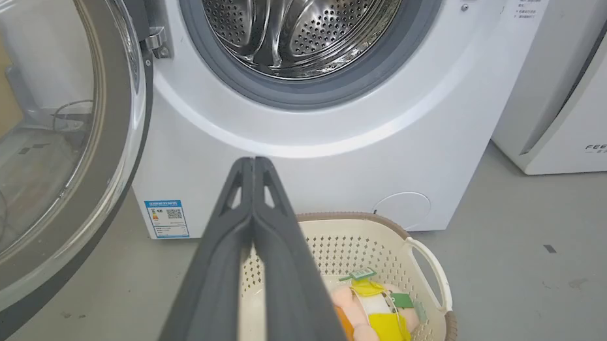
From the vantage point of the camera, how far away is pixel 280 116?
500mm

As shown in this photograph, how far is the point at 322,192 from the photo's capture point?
589mm

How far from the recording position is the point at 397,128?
52.2cm

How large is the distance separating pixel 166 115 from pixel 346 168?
0.306 m

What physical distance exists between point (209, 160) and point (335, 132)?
0.212 meters

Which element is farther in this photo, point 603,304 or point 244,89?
point 603,304

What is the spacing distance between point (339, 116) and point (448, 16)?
0.198 metres

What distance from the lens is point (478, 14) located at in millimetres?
436

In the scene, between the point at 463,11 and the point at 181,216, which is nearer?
the point at 463,11

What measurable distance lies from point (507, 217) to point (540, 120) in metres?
0.254

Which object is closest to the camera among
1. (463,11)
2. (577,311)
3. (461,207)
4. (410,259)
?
(463,11)

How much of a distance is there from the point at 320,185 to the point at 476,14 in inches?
13.40

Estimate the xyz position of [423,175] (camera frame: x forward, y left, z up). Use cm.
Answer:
(59.2, -20.8, -0.8)

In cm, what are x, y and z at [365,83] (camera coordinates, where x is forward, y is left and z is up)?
(48.1, -9.0, 13.0)

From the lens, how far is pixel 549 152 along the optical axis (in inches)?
32.88

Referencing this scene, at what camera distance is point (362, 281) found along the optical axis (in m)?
0.538

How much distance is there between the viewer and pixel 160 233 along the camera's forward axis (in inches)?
24.37

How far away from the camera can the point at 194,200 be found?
0.570 metres

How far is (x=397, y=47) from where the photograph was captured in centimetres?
45.2

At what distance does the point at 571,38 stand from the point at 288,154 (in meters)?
0.661

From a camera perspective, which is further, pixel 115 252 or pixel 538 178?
pixel 538 178

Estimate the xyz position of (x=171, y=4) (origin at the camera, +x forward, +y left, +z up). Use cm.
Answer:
(37.5, 16.8, 21.4)

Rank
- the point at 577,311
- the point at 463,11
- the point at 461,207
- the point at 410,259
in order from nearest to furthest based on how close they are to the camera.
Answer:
the point at 463,11 < the point at 410,259 < the point at 577,311 < the point at 461,207
